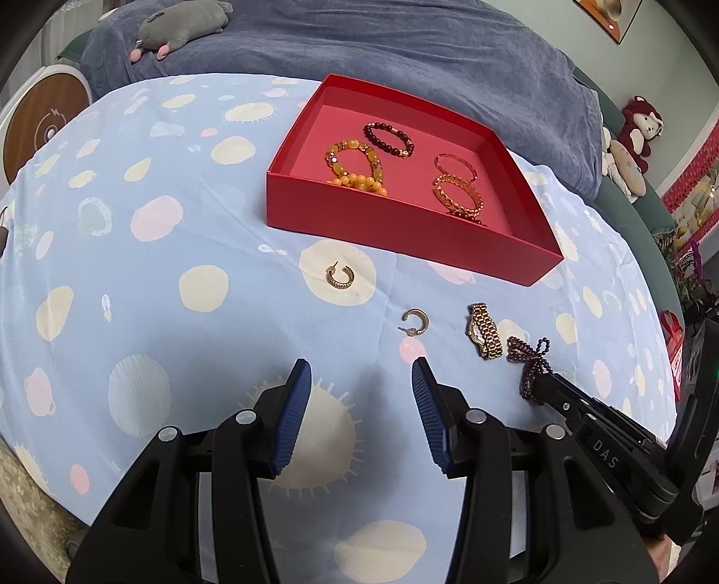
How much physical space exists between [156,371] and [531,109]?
145.3 centimetres

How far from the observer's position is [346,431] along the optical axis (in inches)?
5.31

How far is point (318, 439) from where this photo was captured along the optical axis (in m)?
0.129

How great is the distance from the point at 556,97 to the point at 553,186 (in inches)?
42.04

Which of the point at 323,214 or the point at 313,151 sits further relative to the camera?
the point at 313,151

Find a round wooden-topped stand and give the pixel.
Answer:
[41,126]

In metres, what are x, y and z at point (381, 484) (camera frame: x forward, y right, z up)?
(0.123, 0.012, -0.105)

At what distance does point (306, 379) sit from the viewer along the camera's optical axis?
0.368 ft

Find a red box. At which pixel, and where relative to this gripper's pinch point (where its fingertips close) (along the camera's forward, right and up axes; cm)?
[396, 243], offset (6.5, 2.6, 7.0)

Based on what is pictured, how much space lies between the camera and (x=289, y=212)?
174 mm

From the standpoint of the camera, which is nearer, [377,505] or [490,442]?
[490,442]

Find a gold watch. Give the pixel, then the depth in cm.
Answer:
(484, 330), 18.2 cm

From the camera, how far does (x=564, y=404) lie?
143mm

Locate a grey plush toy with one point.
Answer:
(179, 26)

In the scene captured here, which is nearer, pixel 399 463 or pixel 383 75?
pixel 399 463

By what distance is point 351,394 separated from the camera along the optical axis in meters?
0.146

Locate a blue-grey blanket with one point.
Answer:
[405, 50]

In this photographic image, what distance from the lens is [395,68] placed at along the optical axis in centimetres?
66.6

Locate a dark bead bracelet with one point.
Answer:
(389, 139)

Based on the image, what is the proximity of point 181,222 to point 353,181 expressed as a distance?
14.2cm

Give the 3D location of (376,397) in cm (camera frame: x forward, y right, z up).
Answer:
(14.8, 0.9, -6.0)

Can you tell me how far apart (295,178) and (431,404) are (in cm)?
13.7

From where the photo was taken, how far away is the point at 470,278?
8.39 inches
